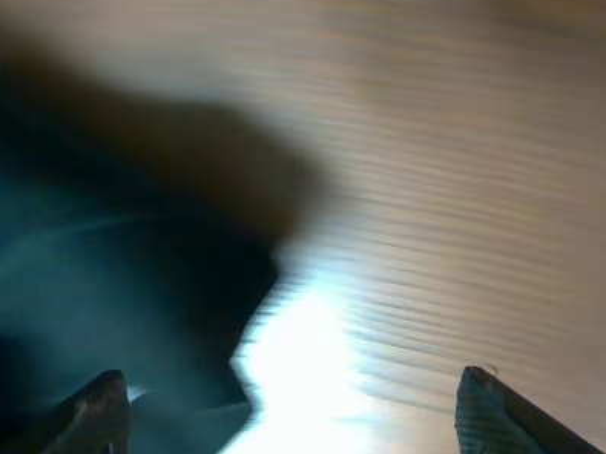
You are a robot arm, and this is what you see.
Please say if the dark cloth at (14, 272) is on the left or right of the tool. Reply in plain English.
Relative to the end effector, the dark cloth at (14, 272) falls on the left.
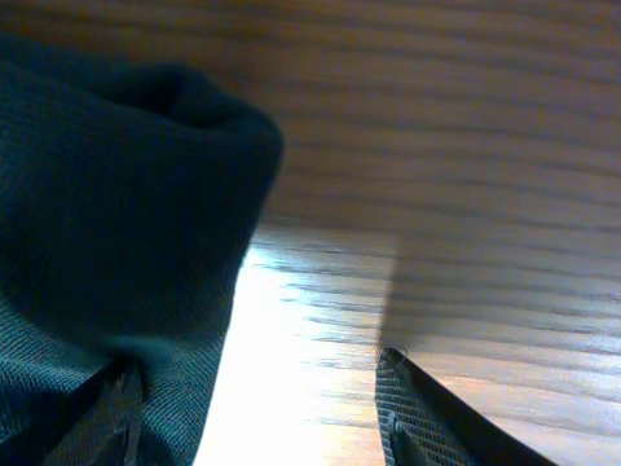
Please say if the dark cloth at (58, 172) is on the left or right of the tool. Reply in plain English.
Relative to the end effector, the dark cloth at (58, 172) falls on the left.
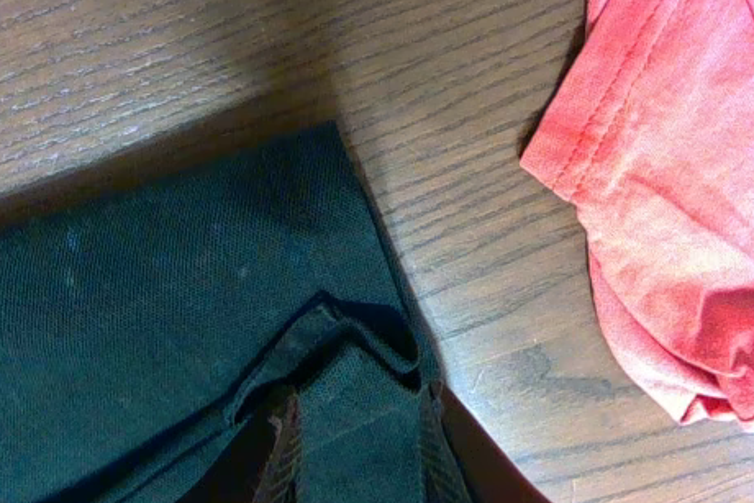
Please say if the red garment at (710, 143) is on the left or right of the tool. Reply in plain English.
Relative to the end effector, the red garment at (710, 143) falls on the right.
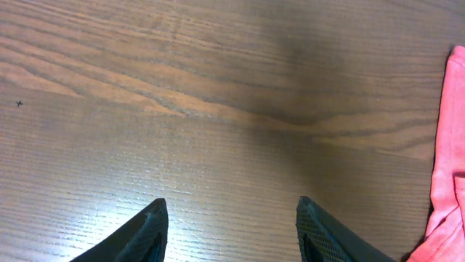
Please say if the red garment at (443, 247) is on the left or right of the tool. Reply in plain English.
Relative to the end effector, the red garment at (443, 247) falls on the right.
